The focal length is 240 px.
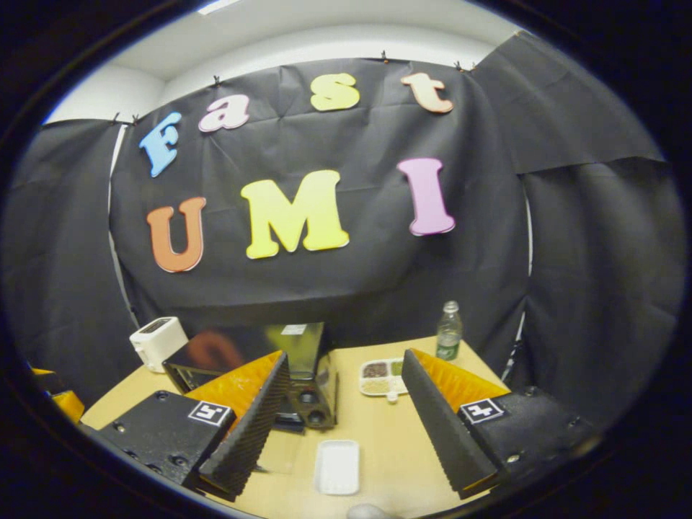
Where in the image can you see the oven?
(251, 357)

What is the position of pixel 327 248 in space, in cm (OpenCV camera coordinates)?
(-5.9, -4.1, 74.1)

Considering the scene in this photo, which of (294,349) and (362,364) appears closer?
(294,349)

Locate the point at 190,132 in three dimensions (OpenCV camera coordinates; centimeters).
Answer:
(-63.3, -59.8, 64.5)

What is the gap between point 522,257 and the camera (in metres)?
0.73

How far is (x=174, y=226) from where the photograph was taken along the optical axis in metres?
0.70

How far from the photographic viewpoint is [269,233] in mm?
729

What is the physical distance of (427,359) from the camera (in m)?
0.12

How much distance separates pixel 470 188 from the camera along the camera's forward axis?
715 mm

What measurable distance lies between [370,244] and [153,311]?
98.4 cm

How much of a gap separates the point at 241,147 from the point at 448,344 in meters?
0.95

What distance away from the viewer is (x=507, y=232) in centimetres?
71.9

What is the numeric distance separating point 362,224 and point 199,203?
587 mm

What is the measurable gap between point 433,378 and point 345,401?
469 mm

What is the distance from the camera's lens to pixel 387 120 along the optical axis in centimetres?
68.3

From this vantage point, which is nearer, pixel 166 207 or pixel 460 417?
pixel 460 417

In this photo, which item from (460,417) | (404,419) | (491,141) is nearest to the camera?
(460,417)

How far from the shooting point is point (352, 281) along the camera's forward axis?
2.443ft
